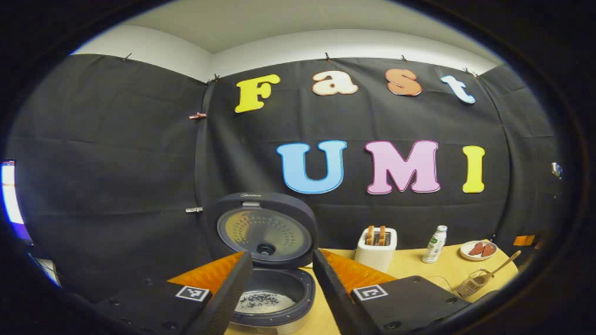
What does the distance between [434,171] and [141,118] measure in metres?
1.54

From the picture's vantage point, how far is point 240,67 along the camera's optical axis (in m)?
1.11

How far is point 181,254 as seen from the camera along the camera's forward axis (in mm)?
860

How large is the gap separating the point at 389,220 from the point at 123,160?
4.440ft

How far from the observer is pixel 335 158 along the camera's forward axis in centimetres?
85.9

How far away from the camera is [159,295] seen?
0.163ft

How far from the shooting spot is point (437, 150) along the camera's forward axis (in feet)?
2.33

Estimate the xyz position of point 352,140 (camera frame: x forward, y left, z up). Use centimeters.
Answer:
(84.2, -25.8, 14.3)

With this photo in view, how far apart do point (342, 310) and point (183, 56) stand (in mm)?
1682

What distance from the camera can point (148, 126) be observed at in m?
0.77

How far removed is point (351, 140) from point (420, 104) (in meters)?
0.44

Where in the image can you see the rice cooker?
(273,296)

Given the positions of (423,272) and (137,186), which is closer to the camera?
(423,272)

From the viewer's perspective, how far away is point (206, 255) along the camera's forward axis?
1036mm

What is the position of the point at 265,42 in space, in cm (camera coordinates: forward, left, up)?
(108.1, 21.1, 107.7)

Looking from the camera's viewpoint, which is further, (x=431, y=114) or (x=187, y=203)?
(x=187, y=203)

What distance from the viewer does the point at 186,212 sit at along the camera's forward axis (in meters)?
0.97

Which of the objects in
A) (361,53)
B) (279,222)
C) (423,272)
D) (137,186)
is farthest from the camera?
(361,53)
